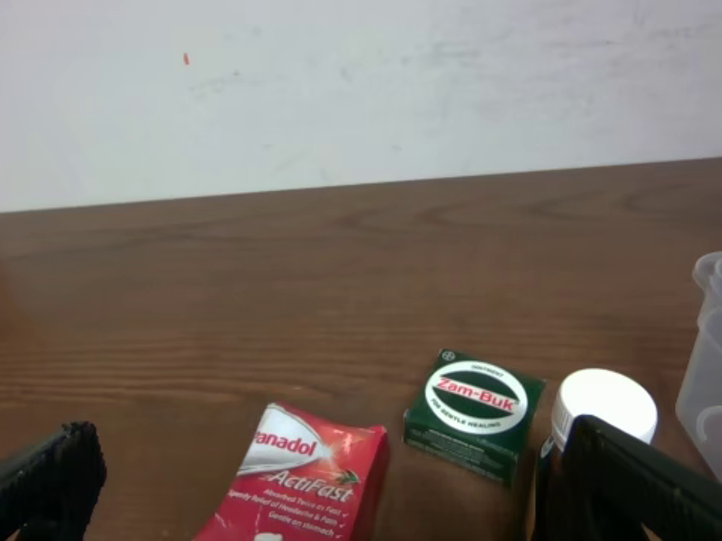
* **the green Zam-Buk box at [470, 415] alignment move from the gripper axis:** 83 millimetres to the right, 116 millimetres down.
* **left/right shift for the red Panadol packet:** 5 millimetres to the left.
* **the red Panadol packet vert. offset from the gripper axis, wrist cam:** 120 millimetres down.
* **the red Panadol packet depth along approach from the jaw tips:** 90 millimetres.
